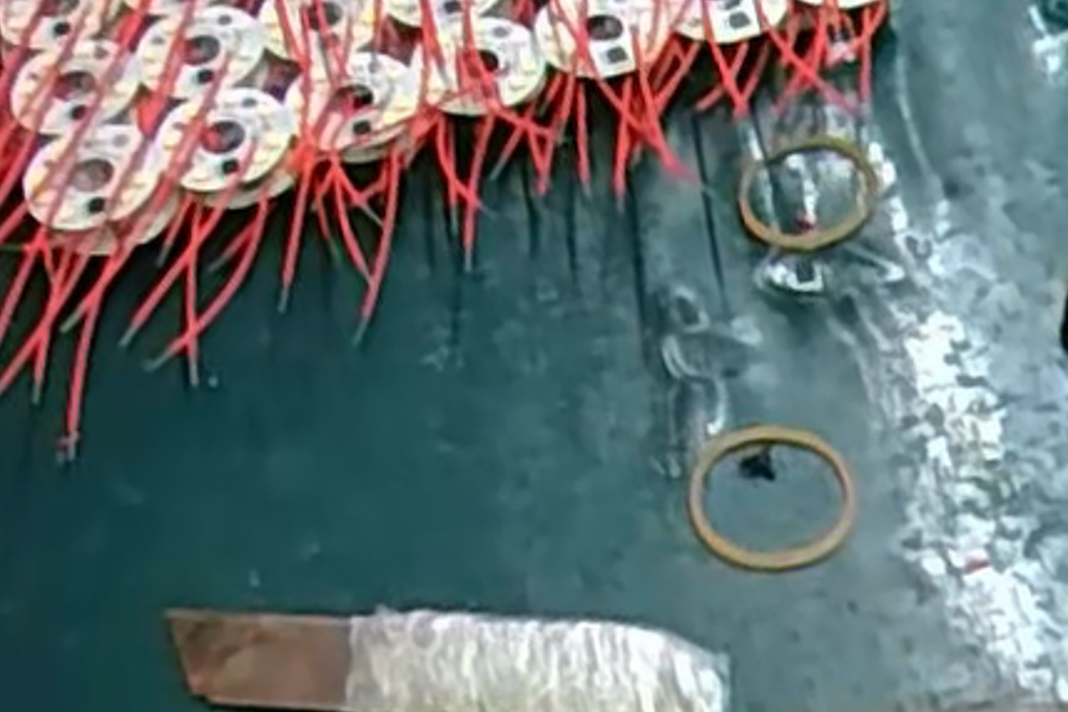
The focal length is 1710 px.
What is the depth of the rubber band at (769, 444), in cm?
33.8
